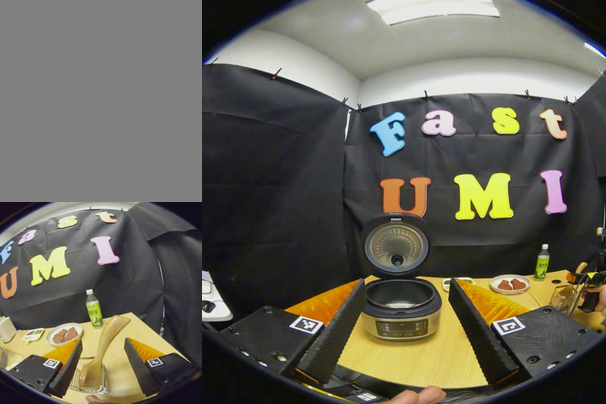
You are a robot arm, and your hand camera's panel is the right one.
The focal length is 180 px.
measured depth of the point at (427, 318)	337 mm
estimated 3D distance, the silver rice cooker at pixel (401, 309) to the point at (530, 131)	1305 mm
viewer distance to the silver rice cooker at pixel (401, 309)	357 mm
